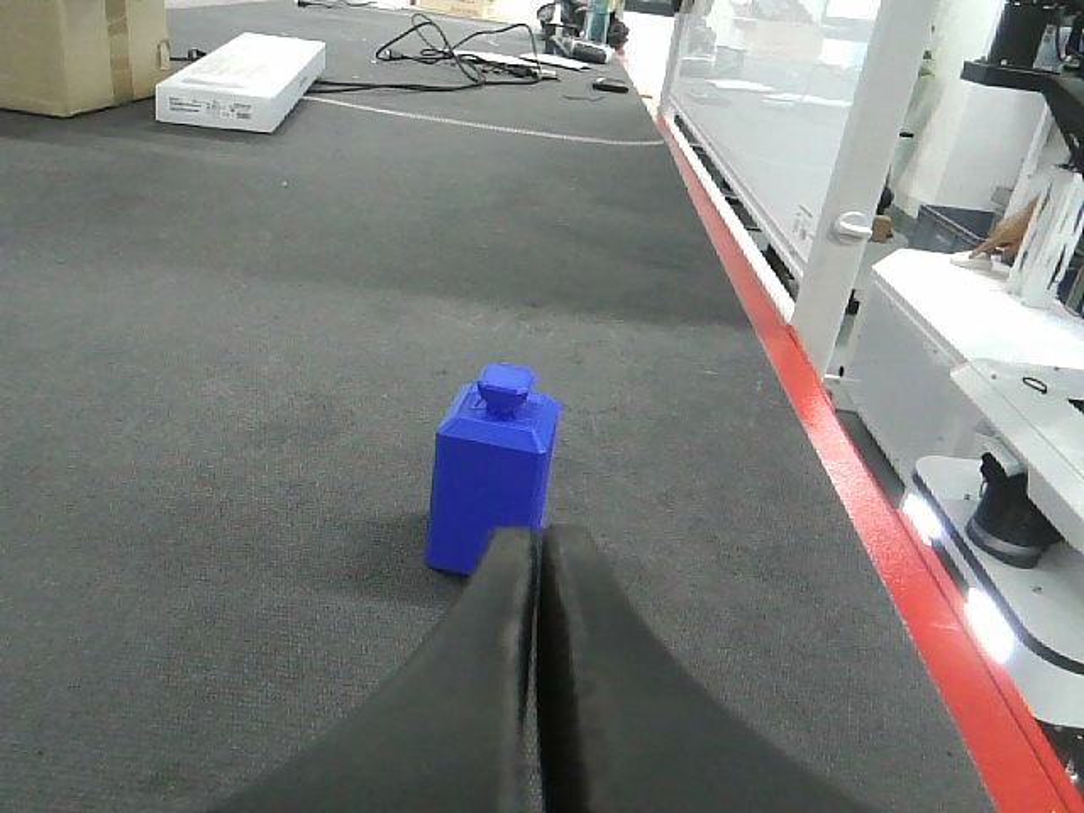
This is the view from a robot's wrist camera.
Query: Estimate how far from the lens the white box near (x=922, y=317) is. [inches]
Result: Approximately 68.2 inches.
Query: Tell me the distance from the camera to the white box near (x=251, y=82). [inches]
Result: Approximately 42.7 inches.
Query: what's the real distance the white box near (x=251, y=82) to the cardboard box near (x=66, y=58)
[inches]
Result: Approximately 8.2 inches.
